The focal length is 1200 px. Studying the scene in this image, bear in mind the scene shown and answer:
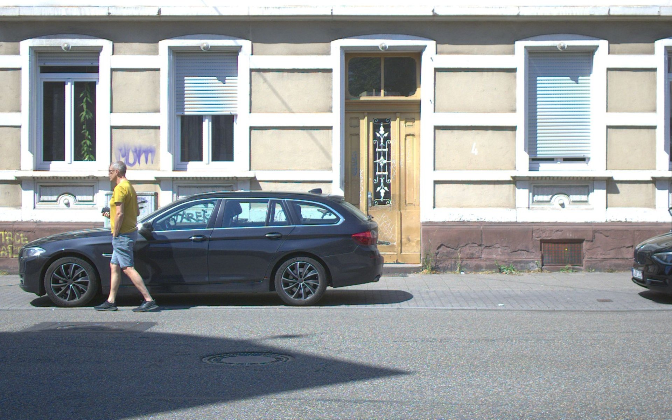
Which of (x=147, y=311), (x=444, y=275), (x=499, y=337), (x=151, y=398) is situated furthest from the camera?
(x=444, y=275)

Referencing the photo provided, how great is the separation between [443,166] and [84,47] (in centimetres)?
640

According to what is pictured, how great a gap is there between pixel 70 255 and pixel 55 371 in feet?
20.4

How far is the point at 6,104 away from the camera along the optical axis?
66.7ft

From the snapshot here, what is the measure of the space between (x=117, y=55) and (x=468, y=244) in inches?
264

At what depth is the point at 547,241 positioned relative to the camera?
65.7 feet

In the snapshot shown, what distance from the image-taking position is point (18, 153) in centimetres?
2034

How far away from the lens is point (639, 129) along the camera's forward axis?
20121 millimetres

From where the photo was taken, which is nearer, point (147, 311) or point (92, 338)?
point (92, 338)

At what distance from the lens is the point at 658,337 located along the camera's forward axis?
11.8 m

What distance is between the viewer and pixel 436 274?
64.8 feet

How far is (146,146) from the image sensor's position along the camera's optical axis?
66.6 feet

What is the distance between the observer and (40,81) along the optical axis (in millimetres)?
20295

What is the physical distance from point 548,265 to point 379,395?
12.0 metres

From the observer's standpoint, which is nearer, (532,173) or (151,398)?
(151,398)

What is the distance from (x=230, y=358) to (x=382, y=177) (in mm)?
10366

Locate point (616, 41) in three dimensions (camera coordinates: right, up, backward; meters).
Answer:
(4.73, 2.73, -20.07)

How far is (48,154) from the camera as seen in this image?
808 inches

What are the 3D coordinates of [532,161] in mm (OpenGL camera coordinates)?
(3348, 736, -20169)

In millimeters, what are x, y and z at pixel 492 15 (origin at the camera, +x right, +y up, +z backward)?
(2654, 3148, -20015)

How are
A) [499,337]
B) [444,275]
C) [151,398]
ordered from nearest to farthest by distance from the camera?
[151,398] < [499,337] < [444,275]

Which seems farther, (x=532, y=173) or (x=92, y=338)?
(x=532, y=173)

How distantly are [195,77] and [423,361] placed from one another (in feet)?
37.3
